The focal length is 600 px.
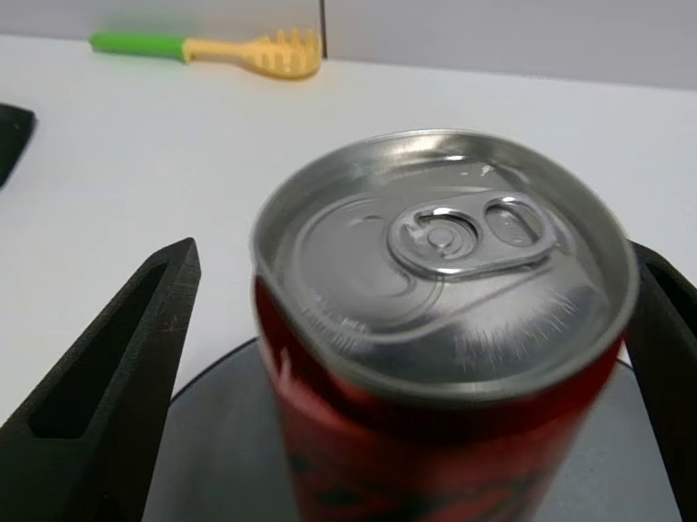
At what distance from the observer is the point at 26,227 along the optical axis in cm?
33.5

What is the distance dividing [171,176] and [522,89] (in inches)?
9.82

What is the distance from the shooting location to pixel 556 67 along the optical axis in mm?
427

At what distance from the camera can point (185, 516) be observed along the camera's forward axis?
7.93 inches

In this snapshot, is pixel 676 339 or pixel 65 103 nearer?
pixel 676 339

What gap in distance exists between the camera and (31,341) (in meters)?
0.28

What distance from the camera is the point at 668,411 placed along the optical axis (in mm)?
103

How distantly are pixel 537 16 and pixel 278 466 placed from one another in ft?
1.09

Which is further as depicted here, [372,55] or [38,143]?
[372,55]

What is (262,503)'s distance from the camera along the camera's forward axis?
0.21m

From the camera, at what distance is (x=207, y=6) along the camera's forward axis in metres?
0.43

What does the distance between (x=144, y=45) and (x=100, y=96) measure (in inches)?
2.39

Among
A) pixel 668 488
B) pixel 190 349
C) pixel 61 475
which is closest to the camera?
pixel 61 475

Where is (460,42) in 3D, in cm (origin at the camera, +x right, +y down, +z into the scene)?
(7.8, -15.2, 42.4)

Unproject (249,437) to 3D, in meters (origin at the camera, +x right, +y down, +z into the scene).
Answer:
(-0.037, 0.066, 0.222)

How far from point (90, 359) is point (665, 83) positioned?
438 mm

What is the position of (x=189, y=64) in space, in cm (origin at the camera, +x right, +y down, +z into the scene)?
(-12.1, -15.0, 46.2)

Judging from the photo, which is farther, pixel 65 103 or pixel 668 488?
pixel 65 103

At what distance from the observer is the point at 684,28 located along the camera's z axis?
383mm

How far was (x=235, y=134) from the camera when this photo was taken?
1.301ft

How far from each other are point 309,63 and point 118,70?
0.15 m

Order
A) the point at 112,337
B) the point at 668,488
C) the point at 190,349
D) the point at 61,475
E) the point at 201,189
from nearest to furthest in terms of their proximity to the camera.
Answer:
the point at 61,475, the point at 112,337, the point at 668,488, the point at 190,349, the point at 201,189

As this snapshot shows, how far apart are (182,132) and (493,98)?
0.21 metres
